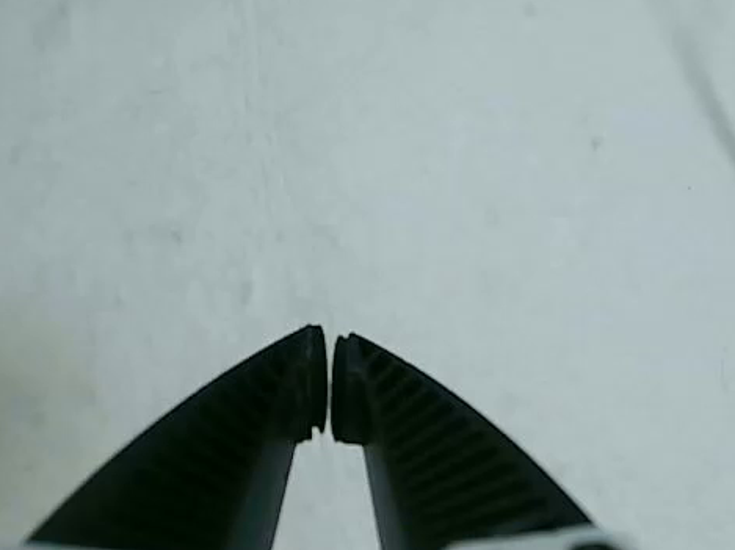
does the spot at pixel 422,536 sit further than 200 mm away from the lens No
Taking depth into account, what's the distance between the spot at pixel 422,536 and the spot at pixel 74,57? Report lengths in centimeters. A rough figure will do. 27 cm
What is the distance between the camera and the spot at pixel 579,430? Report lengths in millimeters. 278 mm
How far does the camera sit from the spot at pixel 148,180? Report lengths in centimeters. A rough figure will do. 28 cm
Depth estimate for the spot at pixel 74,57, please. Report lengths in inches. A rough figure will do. 11 in
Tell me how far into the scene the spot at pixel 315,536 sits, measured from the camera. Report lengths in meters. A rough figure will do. 0.25 m
